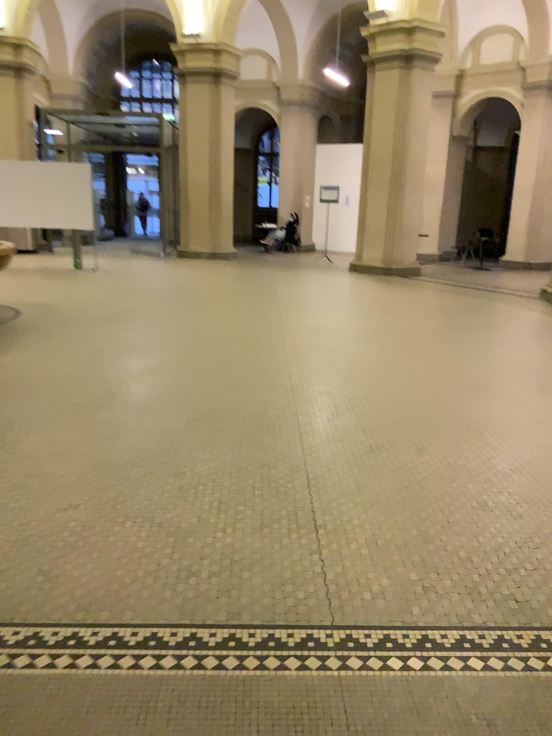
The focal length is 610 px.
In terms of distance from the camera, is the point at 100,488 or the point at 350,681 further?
the point at 100,488

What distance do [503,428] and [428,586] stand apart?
193 cm

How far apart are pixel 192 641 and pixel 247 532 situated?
70 cm

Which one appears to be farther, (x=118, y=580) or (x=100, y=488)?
(x=100, y=488)

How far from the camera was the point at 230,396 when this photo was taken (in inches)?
169

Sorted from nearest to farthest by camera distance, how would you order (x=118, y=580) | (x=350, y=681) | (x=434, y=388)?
(x=350, y=681) < (x=118, y=580) < (x=434, y=388)

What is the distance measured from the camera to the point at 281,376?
15.6ft

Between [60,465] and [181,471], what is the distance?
624 mm

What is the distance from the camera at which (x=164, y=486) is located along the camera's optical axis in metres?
2.96

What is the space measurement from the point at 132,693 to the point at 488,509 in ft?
5.90

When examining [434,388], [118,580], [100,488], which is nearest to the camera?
[118,580]

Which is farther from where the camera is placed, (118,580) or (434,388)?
(434,388)

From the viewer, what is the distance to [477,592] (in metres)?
2.20

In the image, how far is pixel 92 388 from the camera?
4.38 meters

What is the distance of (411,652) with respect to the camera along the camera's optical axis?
1886mm

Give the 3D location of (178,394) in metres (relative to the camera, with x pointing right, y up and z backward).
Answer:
(-0.68, -0.24, -4.31)

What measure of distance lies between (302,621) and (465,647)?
0.52m

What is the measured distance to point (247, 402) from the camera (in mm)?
4188

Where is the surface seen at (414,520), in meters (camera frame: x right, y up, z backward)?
(0.62, -0.71, -2.71)

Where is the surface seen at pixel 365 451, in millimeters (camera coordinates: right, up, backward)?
(511, -517, -3461)

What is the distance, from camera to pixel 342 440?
3.61 meters

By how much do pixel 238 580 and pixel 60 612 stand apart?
2.02 ft

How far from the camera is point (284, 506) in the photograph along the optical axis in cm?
281
